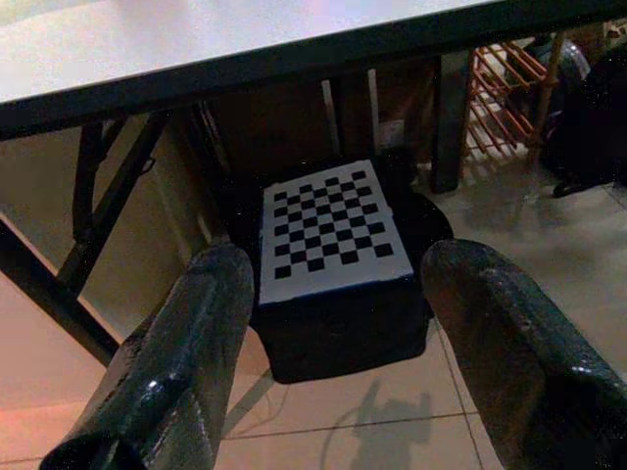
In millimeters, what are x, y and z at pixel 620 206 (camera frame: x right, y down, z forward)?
(744, -63, 951)

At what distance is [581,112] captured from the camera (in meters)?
1.004

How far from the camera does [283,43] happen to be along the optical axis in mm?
219

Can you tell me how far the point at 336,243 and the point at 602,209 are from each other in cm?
69.9

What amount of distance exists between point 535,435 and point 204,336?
57 millimetres

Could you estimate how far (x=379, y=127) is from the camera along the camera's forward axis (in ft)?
3.646

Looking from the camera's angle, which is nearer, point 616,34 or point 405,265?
point 405,265

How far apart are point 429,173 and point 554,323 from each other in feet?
3.871

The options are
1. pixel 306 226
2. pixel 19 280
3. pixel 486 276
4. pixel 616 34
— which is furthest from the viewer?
pixel 616 34

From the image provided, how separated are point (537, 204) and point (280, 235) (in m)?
0.689

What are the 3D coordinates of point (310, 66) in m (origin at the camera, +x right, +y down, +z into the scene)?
(-0.002, -0.097, 0.229)

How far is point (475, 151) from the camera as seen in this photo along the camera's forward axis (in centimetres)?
125.0

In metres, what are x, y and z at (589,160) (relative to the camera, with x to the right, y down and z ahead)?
(0.718, -0.188, 1.022)

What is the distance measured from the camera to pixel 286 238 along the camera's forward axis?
31.34 inches

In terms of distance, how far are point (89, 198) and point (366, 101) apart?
2.414 ft

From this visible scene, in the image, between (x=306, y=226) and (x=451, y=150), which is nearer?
(x=306, y=226)

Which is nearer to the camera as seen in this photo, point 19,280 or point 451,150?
point 19,280

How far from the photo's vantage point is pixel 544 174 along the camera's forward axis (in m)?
1.095

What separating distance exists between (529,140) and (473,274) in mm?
1226

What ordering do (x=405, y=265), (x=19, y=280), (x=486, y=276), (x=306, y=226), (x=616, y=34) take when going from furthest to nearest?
(x=616, y=34) → (x=306, y=226) → (x=405, y=265) → (x=19, y=280) → (x=486, y=276)

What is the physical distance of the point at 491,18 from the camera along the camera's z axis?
0.219 m

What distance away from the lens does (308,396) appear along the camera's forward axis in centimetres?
81.6

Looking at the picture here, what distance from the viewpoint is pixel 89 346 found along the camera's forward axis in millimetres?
484
